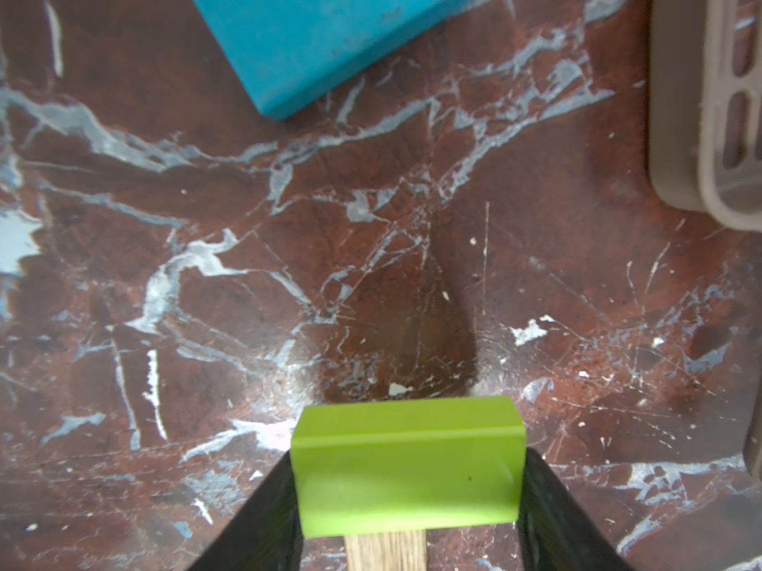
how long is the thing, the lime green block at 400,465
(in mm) Roughly 59 mm.
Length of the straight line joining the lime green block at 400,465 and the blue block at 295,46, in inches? Roughly 3.8 in.
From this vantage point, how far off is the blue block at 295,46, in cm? Roughly 7.1 cm.
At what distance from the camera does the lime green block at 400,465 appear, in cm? Roughly 8.1 cm.
